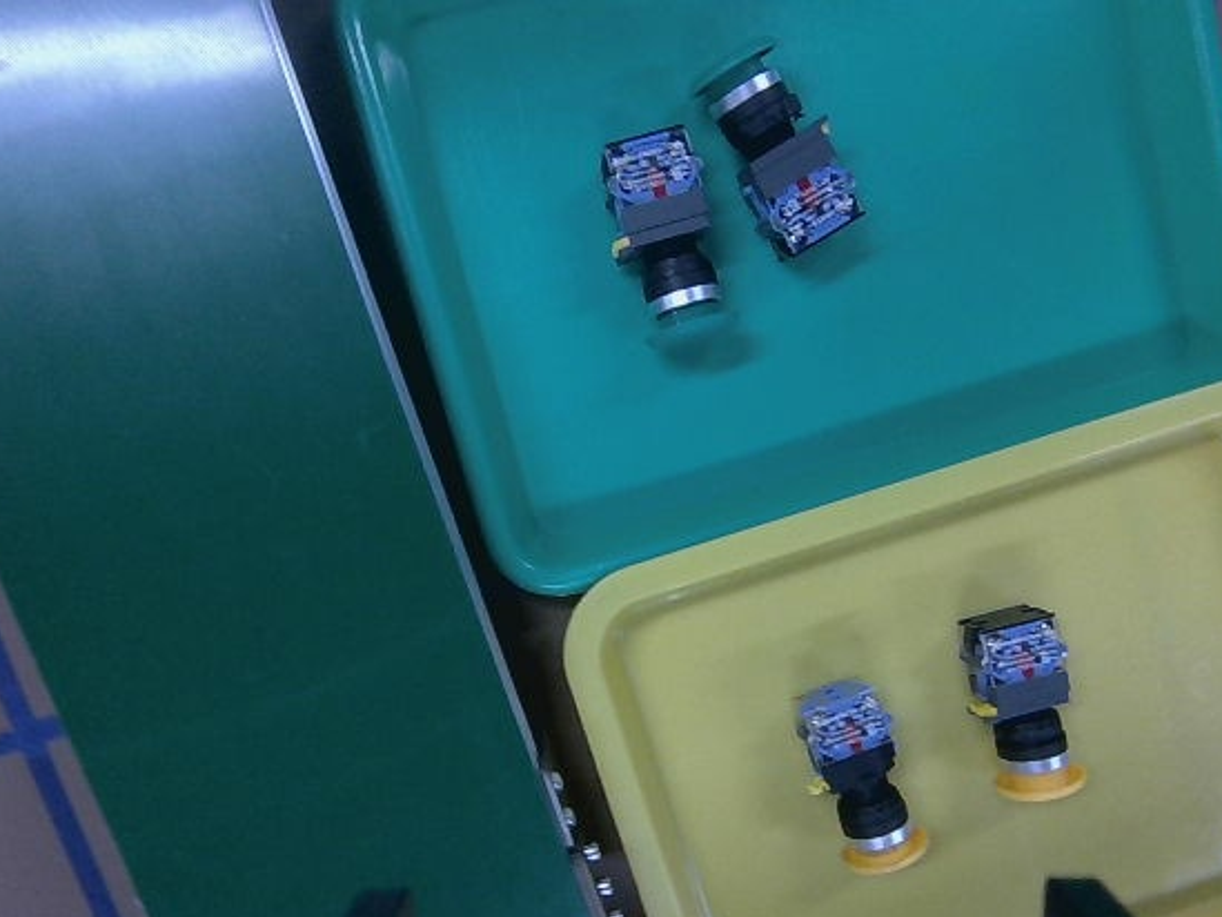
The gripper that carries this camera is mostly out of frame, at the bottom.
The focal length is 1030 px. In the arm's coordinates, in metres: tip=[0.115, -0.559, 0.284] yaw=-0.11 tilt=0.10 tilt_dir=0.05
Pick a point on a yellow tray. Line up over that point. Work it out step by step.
Yellow tray: pixel (1178, 524)
Going straight down, the gripper lands at: (616, 629)
Offset right in the image ≈ 0.254 m
Offset up in the image ≈ 0.036 m
Image right, in the arm's axes = (cos(yaw), sin(yaw)) = (cos(-0.11), sin(-0.11)) = (0.994, -0.110)
Image up, in the arm's axes = (-sin(yaw), cos(yaw)) = (0.110, 0.994)
Move = offset right · image right + offset up · image up = 0.254 · (0.994, -0.110) + 0.036 · (0.110, 0.994) = (0.256, 0.008) m
Target = tip + move = (0.115, -0.559) + (0.256, 0.008) = (0.371, -0.551) m
Length of the move = √(0.256² + 0.008²) = 0.256 m
Lined up already (within 0.02 m)? 0.256 ≥ 0.02, so no
